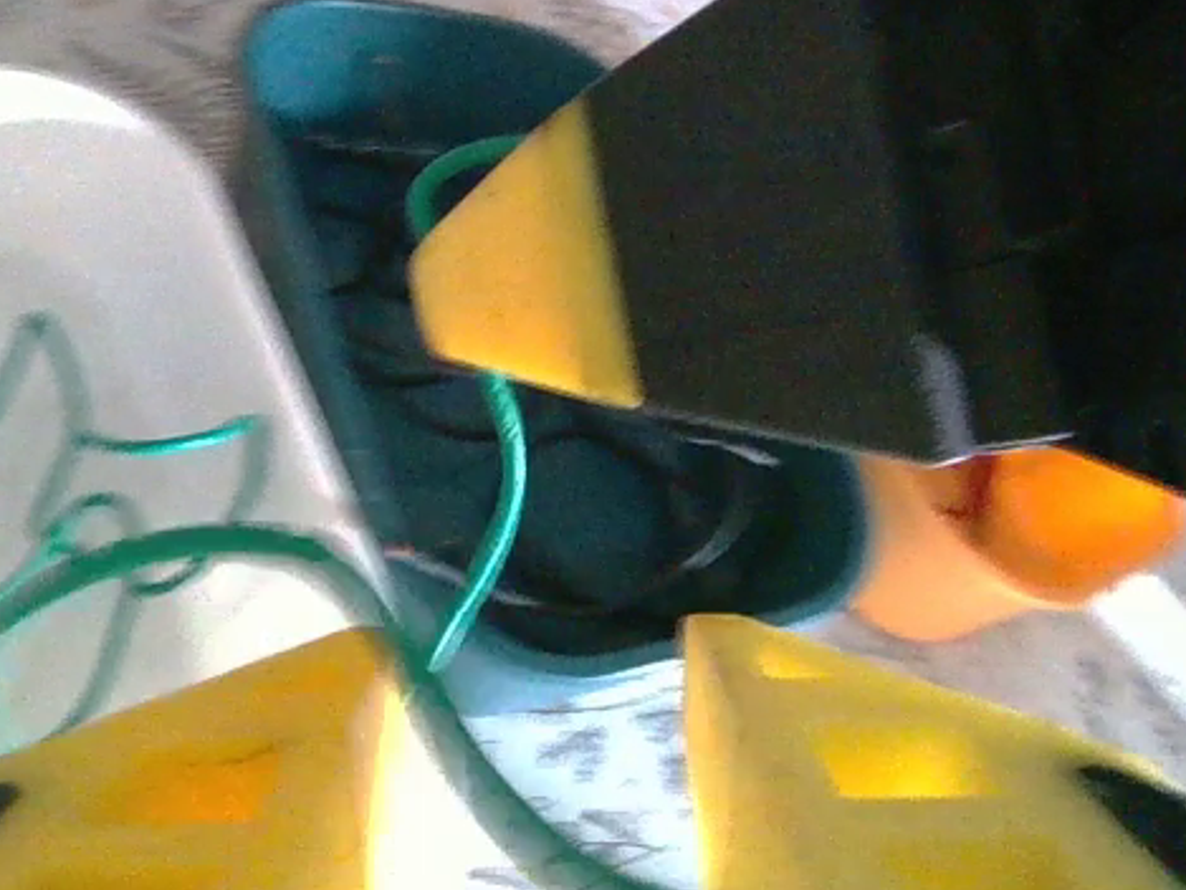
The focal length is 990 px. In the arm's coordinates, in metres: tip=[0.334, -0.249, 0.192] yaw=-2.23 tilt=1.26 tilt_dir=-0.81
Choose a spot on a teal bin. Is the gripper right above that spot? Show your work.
Teal bin: at (653, 524)
Where the gripper would land: below the picture
Gap right in the picture ~ 0.122 m
Gap up in the picture ~ 0.143 m
Picture right, in the arm's axes = (cos(yaw), sin(yaw)) = (cos(-2.23), sin(-2.23)) = (-0.612, -0.790)
Picture up, in the arm's axes = (-sin(yaw), cos(yaw)) = (0.790, -0.612)
Move = gap right * picture right + gap up * picture up = 0.122 * (-0.612, -0.790) + 0.143 * (0.790, -0.612) = (0.038, -0.184) m
Target = tip + move = (0.334, -0.249) + (0.038, -0.184) = (0.372, -0.433) m
Distance to move = sqrt(0.038**2 + (-0.184)**2) = 0.188 m
Lined up (within 0.02 m)? 0.188 >= 0.02, so no
